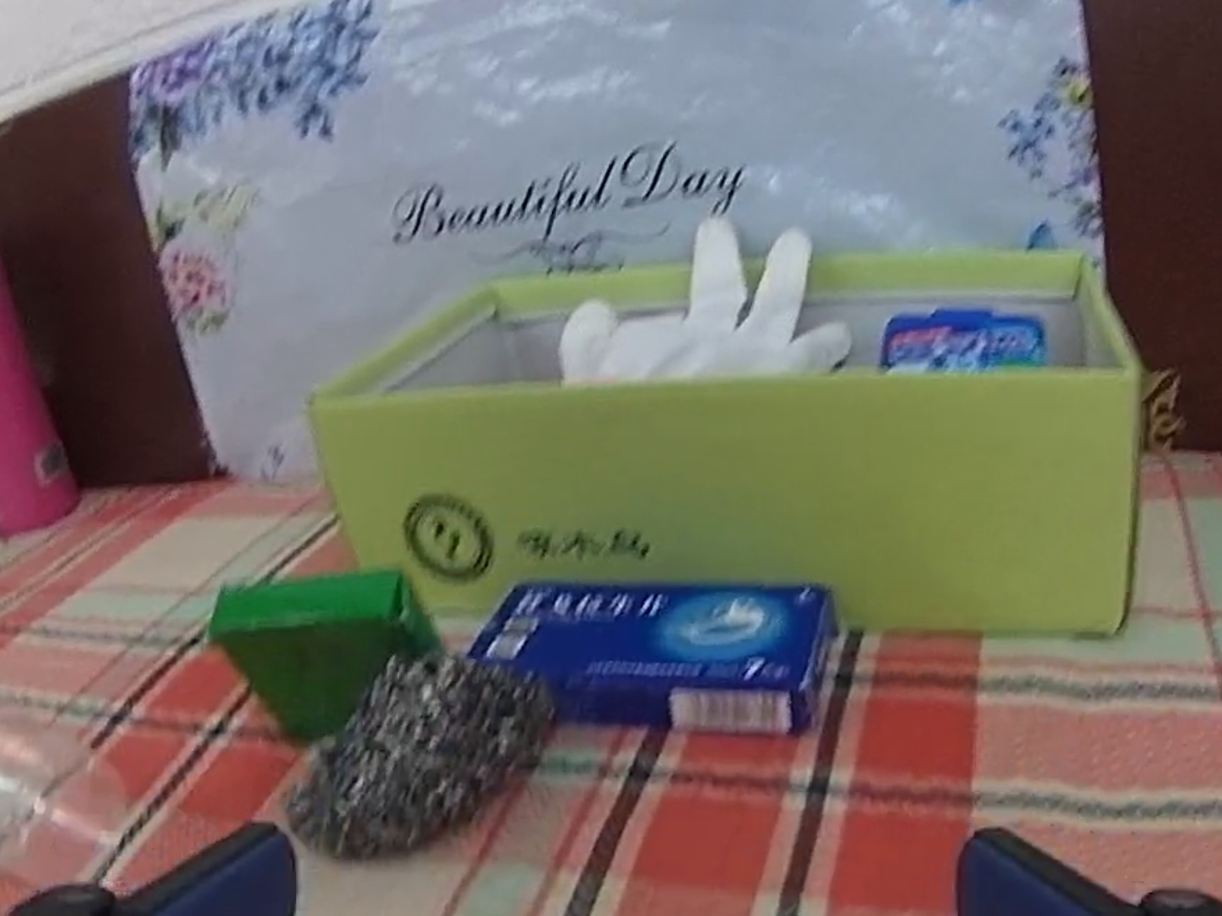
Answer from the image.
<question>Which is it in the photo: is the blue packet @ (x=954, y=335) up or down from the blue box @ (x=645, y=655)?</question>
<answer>up</answer>
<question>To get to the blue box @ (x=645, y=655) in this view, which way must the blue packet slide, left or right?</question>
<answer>left</answer>
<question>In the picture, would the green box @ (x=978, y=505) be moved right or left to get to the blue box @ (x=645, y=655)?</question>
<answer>left</answer>
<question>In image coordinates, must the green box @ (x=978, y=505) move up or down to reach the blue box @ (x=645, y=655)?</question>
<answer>down</answer>
